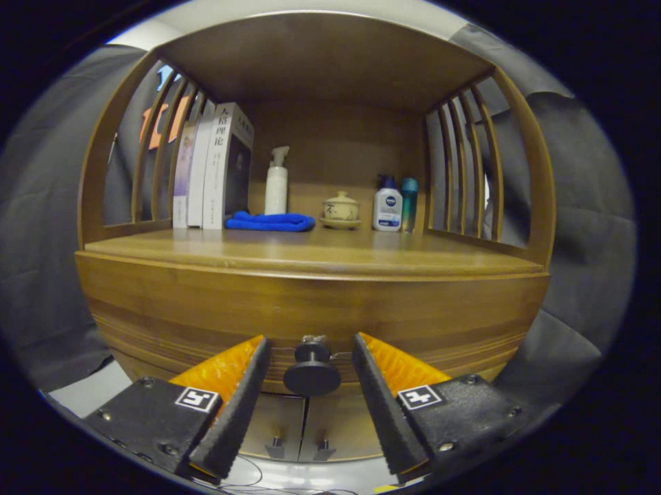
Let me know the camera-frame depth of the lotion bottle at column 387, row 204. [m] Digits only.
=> 0.450
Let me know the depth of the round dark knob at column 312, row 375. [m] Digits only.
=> 0.111
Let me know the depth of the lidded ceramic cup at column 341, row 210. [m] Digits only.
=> 0.415
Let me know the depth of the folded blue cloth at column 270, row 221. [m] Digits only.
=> 0.350
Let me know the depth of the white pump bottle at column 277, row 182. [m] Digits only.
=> 0.428
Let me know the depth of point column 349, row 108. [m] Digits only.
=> 0.449
